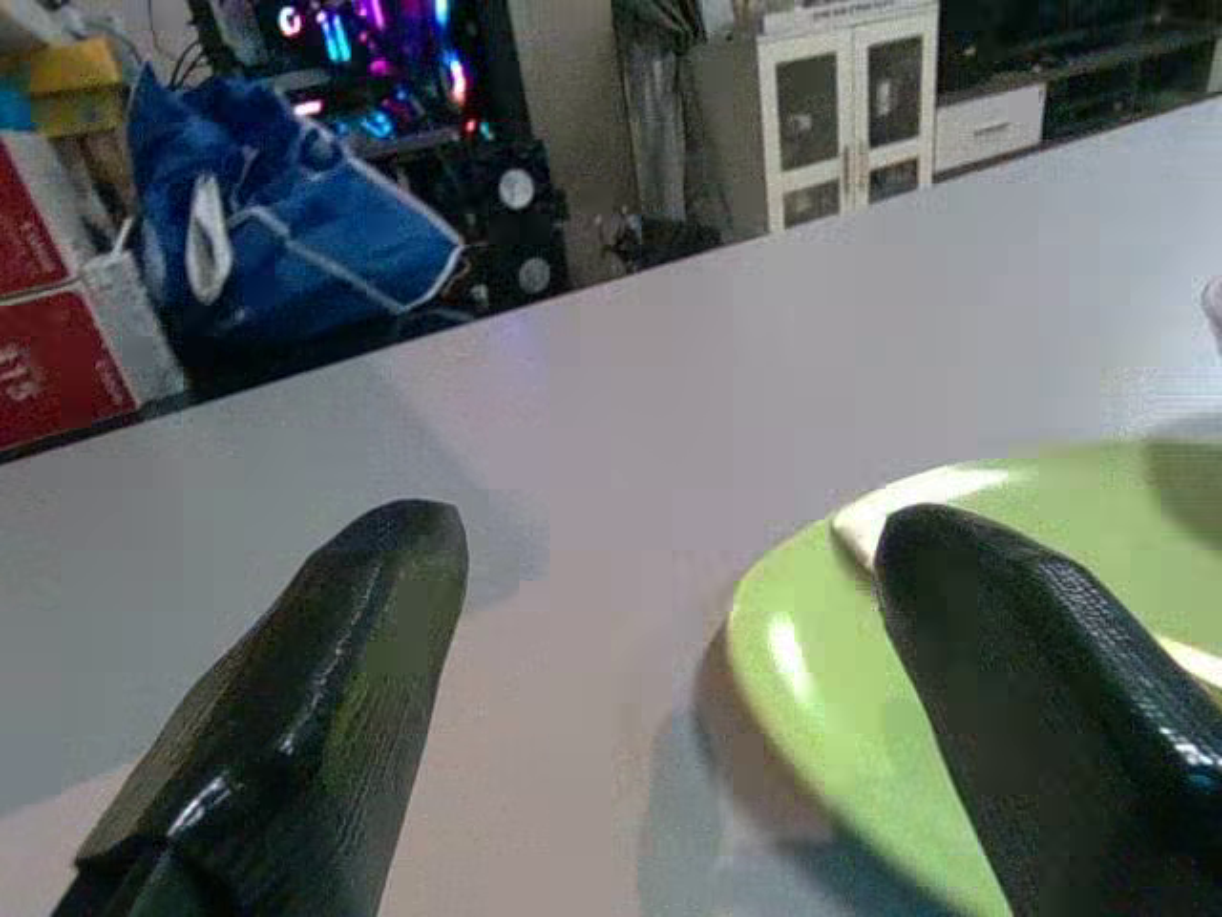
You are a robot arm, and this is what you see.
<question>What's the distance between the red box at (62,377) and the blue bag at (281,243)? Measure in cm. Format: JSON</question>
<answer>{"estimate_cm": 20.4}</answer>
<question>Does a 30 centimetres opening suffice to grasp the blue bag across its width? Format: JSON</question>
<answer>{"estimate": true}</answer>
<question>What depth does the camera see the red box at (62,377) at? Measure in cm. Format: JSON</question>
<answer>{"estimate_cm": 58.9}</answer>
